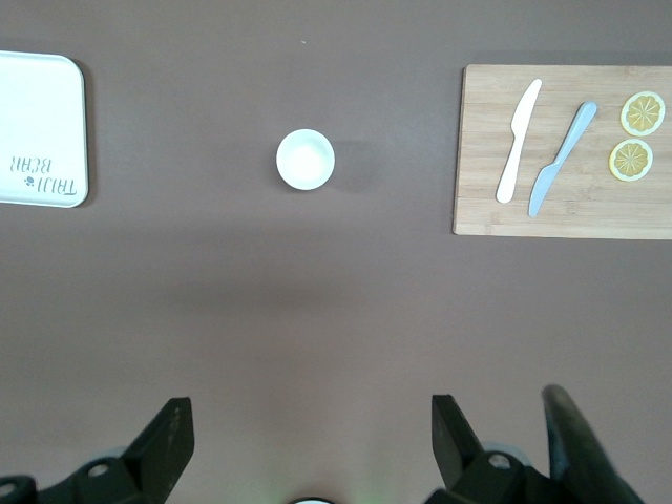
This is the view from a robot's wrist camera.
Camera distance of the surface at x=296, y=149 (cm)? 54.6
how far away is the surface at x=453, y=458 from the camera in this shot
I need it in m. 0.122
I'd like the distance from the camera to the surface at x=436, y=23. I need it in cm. 56.3
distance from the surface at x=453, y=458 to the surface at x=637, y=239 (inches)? 25.2
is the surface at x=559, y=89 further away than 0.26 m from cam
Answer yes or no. Yes.
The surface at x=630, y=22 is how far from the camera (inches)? 21.6
